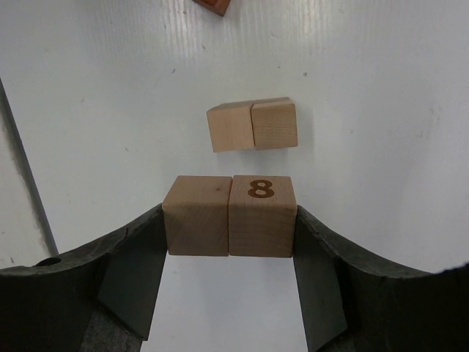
Operator: How far does the camera sit from the plain cube at x=274, y=117? Reply in plain English.
Robot: The plain cube at x=274, y=117 lies at roughly 0.195 m from the camera.
Operator: I need the width of the block at x=262, y=207. Reply in plain English.
Robot: The width of the block at x=262, y=207 is 0.029 m.
Operator: Depth estimate for the block at x=262, y=207, please. Reply in plain English.
Robot: In this image, the depth of the block at x=262, y=207 is roughly 0.125 m.
